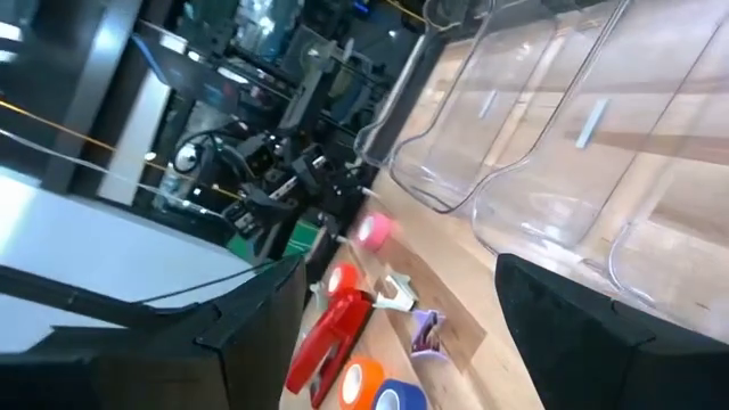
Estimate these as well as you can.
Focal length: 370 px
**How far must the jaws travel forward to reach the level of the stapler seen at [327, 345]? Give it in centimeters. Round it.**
approx. 31 cm

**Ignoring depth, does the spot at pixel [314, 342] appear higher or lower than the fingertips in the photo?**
lower

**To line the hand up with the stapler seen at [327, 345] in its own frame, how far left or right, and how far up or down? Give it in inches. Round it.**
3 in to the left and 12 in down

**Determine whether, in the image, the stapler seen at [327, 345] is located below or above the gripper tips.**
below

